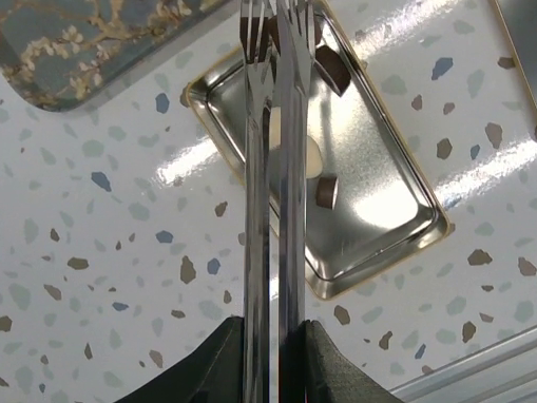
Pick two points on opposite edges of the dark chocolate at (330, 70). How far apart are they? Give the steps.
True size ≈ 1.9 cm
Opposite edges: (322, 78), (342, 60)
Size in the image = sqrt((342 - 322)^2 + (78 - 60)^2) = 27 px
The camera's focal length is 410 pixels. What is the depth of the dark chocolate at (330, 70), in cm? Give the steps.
Distance from the camera = focal length * true size / size in the image = 410 * 1.9 / 27 = 28.9 cm
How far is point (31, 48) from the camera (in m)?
0.332
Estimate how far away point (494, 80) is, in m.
0.311
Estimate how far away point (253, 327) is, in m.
0.143
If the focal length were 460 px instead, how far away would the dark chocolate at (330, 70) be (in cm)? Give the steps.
Distance from the camera = focal length * true size / size in the image = 460 * 1.9 / 27 = 32.4 cm
